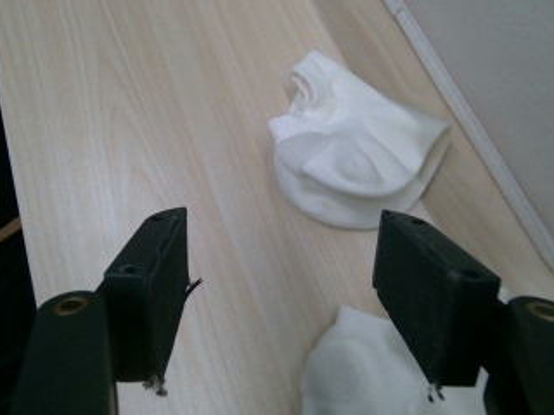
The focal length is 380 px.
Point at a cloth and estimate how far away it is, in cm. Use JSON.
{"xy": [360, 146], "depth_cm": 19.0}
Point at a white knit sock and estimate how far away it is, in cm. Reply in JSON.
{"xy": [364, 377], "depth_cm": 15.9}
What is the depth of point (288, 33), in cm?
22.8
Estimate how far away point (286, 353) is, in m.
0.174
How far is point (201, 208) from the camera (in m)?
0.200
